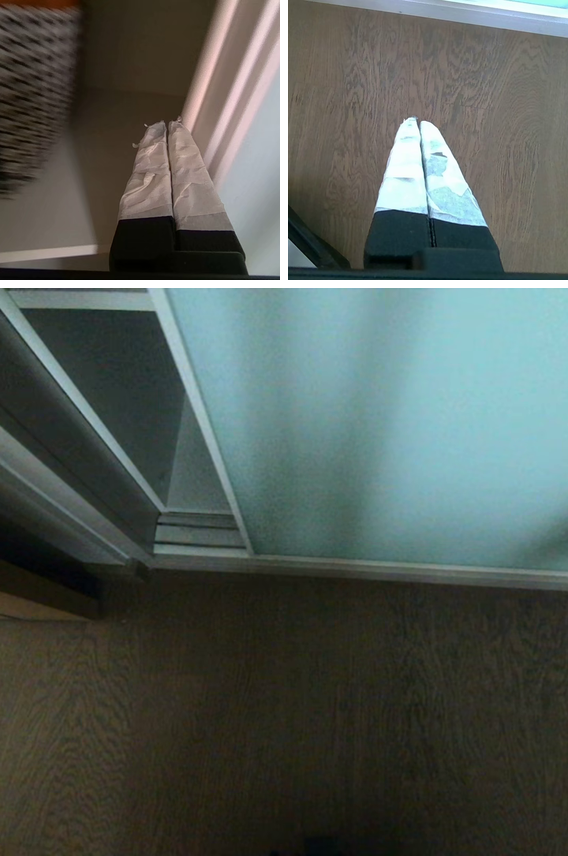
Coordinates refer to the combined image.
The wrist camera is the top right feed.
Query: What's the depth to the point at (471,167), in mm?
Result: 685 millimeters
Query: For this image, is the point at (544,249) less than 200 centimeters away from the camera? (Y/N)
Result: Y
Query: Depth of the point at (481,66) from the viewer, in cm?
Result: 70.7 centimeters
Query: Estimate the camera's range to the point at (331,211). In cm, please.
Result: 62.2 centimeters
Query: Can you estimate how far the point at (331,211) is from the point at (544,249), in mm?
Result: 570 millimeters
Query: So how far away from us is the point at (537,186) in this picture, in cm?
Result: 71.0 centimeters
